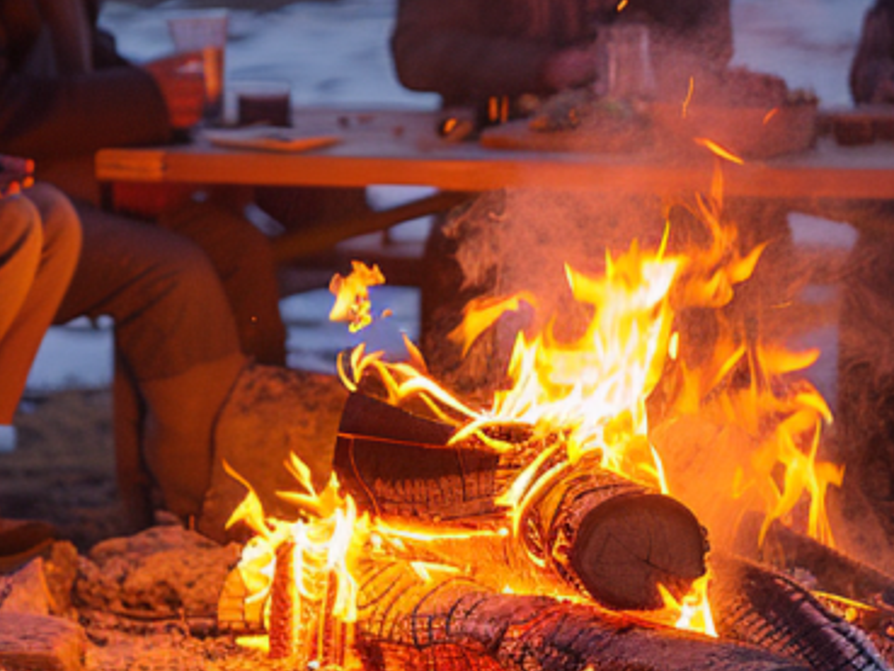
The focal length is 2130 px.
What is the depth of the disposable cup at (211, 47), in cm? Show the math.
Opposite edges: (212, 9), (212, 119)
Actual size ≈ 23.0 cm
Apparent size = 119 − 9 = 110 px
Depth = focal length × actual size ÷ apparent size = 2130 × 23.0 ÷ 110 = 445.4 cm
